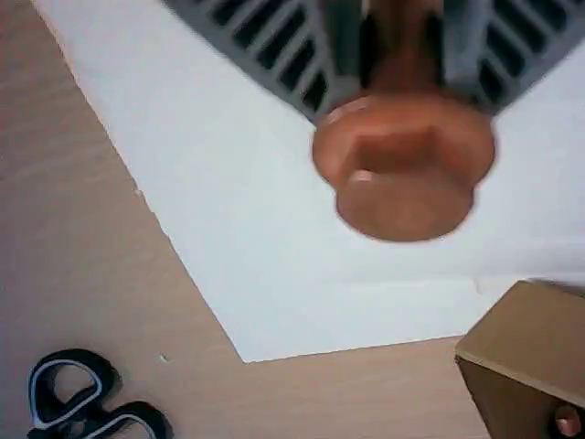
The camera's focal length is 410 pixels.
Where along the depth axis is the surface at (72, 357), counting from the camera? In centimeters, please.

22

